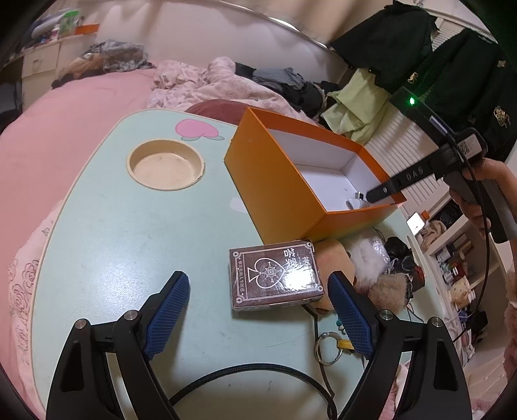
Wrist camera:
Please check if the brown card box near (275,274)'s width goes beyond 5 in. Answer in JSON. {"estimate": false}
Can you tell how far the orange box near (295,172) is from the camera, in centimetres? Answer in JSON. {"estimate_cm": 12.8}
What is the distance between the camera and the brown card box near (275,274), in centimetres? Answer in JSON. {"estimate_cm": 11.8}
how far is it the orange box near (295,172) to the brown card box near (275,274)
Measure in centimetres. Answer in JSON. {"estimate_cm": 6.7}
